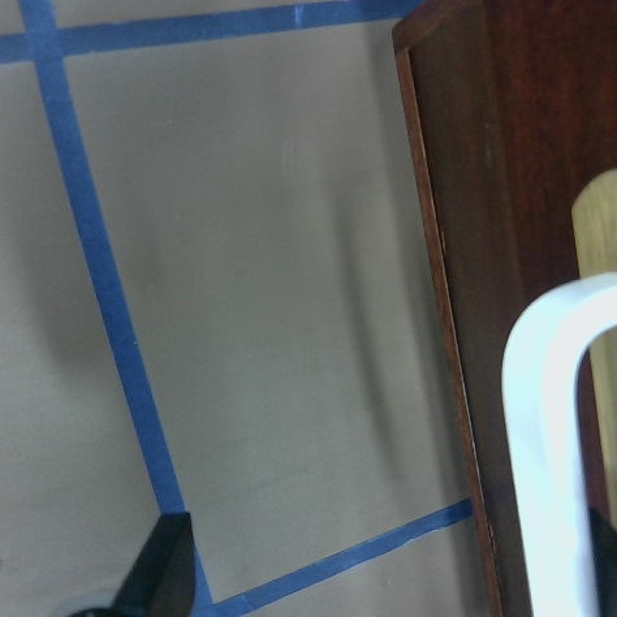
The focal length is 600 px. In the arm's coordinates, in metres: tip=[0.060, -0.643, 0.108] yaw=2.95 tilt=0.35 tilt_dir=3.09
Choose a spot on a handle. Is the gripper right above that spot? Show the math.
Handle: pixel (549, 436)
Going straight down, the gripper lands at: (268, 423)
Error right in the image ≈ 0.025 m
Error up in the image ≈ 0.031 m (as if seen from straight overhead; perspective puts the point's pixel below the landing spot)
Image right, in the arm's axes = (cos(yaw), sin(yaw)) = (cos(2.95), sin(2.95)) = (-0.982, 0.190)
Image up, in the arm's axes = (-sin(yaw), cos(yaw)) = (-0.190, -0.982)
Move = error right * image right + error up * image up = 0.025 * (-0.982, 0.190) + 0.031 * (-0.190, -0.982) = (-0.030, -0.026) m
New position = tip + move = (0.060, -0.643) + (-0.030, -0.026) = (0.030, -0.669) m
Distance to move = sqrt((-0.030)^2 + (-0.026)^2) = 0.040 m
Lined up (within 0.02 m)? 0.040 >= 0.02, so no
